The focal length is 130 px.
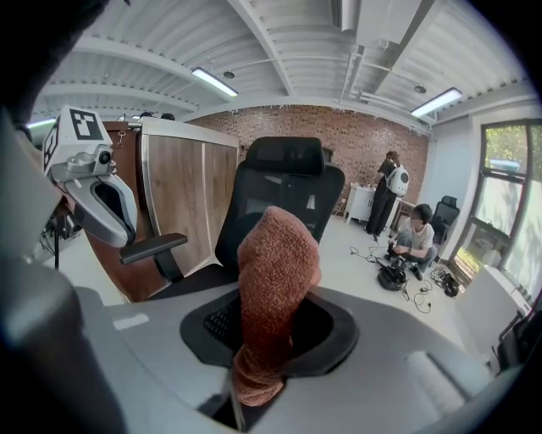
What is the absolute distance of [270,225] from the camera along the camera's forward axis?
0.277 feet

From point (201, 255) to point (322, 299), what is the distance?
3.299ft

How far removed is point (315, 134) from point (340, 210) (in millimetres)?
1897

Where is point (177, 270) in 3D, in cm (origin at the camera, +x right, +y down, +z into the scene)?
(-38.5, 21.4, 42.1)

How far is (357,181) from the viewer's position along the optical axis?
2.559m

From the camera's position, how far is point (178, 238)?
15.82 inches

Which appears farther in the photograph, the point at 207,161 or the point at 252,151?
the point at 207,161

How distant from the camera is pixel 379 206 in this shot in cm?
186.2

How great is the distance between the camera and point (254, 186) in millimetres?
581

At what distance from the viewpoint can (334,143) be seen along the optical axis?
247.5cm

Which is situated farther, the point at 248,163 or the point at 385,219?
the point at 385,219

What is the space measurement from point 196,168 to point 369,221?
2.731 m

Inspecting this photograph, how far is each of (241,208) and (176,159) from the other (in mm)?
438

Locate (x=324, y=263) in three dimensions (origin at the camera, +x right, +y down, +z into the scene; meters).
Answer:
(0.576, 0.505, 1.316)

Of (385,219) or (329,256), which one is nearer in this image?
(329,256)

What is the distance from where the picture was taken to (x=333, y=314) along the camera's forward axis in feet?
0.173

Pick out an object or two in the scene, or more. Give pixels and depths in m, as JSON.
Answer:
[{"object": "cloth", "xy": [275, 280], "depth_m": 0.074}]

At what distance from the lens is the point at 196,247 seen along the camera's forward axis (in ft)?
2.654
